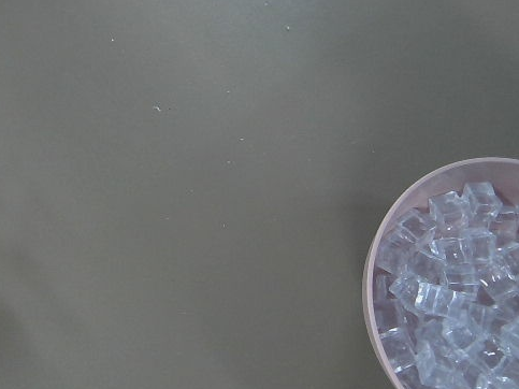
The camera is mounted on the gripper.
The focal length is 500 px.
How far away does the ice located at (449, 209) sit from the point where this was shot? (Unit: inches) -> Approximately 15.2 inches.
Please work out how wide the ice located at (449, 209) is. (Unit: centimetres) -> The ice located at (449, 209): about 2.8 centimetres.
